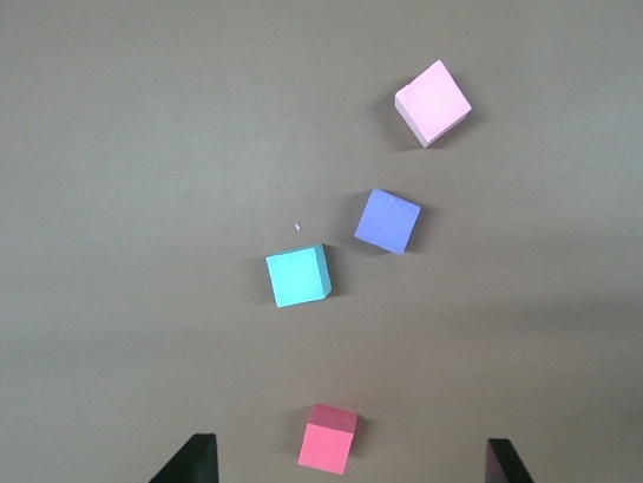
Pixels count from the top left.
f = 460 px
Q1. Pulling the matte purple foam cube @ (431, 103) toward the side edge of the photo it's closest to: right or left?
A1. Right.

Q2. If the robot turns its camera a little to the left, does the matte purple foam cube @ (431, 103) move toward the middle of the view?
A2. No.

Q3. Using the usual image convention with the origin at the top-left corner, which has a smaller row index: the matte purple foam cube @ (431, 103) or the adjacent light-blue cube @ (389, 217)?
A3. The matte purple foam cube.

